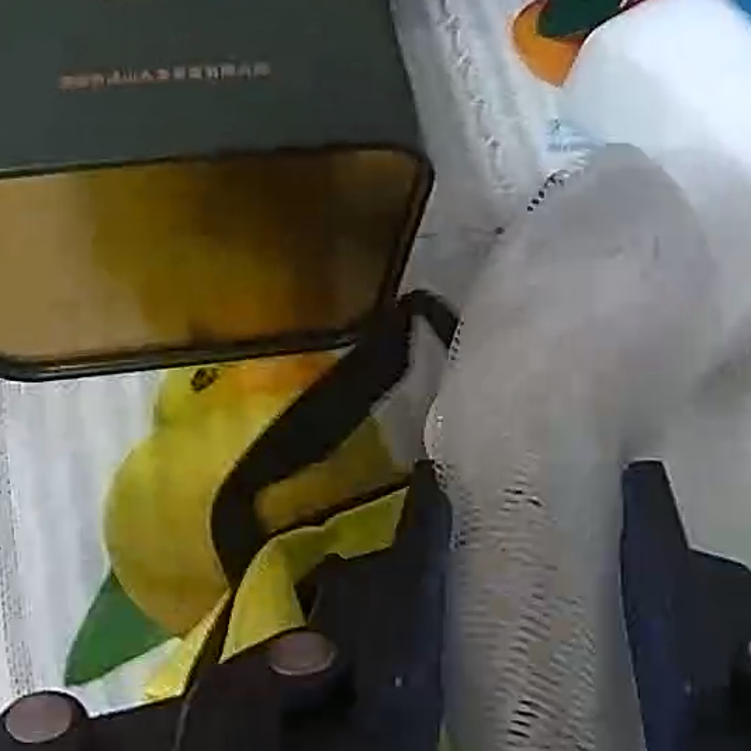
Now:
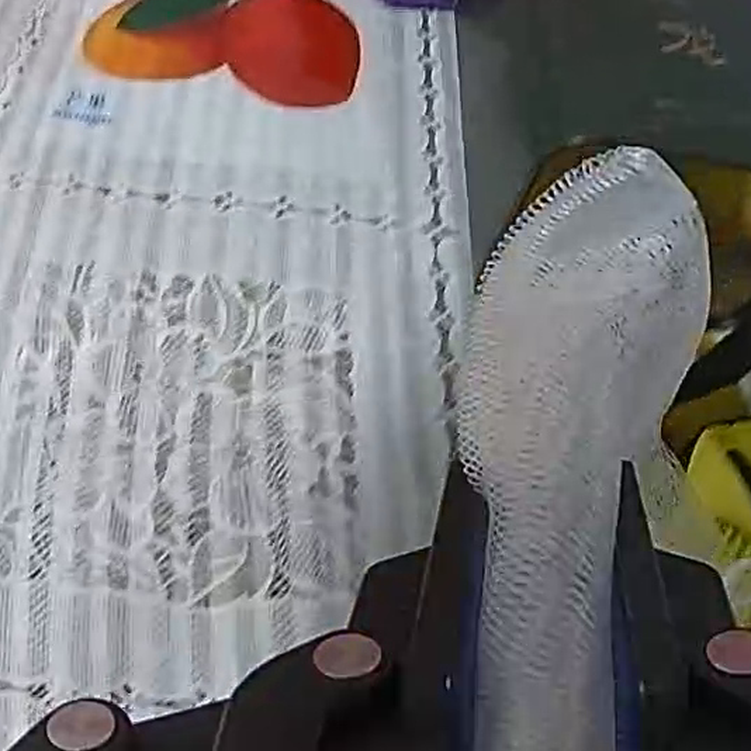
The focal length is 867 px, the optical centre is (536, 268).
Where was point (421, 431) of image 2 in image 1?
out of view
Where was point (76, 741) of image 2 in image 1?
on the gripper
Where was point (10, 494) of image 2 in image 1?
out of view
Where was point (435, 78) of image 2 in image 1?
out of view
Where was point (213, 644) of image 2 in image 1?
out of view
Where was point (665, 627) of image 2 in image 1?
on the gripper
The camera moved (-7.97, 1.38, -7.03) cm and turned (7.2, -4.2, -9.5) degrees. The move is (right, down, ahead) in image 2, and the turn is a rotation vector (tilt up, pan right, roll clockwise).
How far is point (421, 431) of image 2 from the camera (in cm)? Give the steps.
Same point in image 1: out of view, so can't triangulate
Depth ≈ 18.9 cm
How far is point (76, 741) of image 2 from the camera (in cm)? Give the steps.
Same point in image 1: it moves with the camera, so can't triangulate
Depth ≈ 6.3 cm
